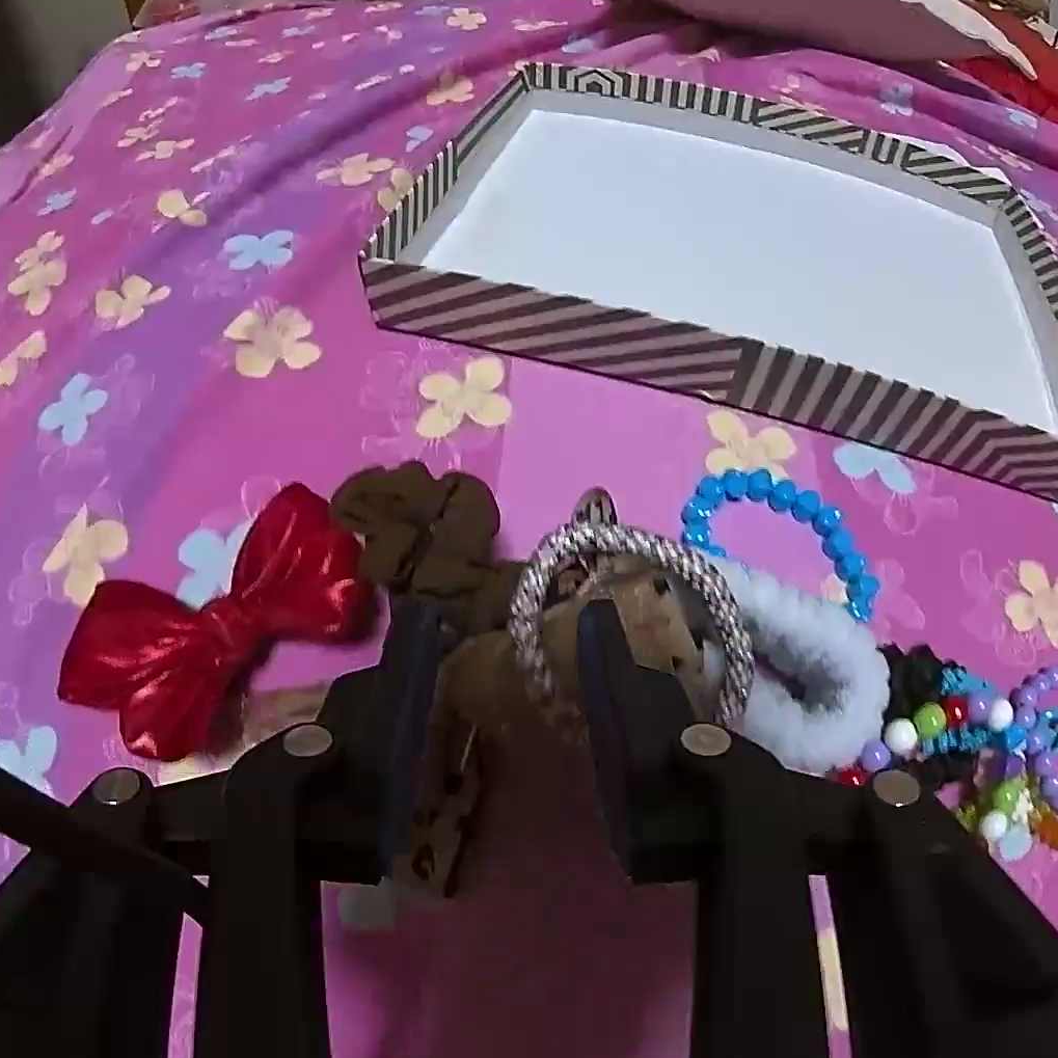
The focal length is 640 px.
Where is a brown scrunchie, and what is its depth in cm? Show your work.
Pixel: (426, 530)
Edges: (399, 594), (466, 474)
Apparent size = √((466 - 399)² + (594 - 474)²) = 137 px
Real size ≈ 3.8 cm
Depth = focal length · real size / apparent size = 640 · 3.8 / 137 = 17.8 cm
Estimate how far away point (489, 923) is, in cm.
13.8
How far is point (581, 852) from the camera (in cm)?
14.9
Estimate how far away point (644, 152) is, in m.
0.344
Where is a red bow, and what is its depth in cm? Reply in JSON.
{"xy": [155, 660], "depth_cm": 16.4}
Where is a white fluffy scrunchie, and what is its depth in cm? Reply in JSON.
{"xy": [812, 642], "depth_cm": 13.5}
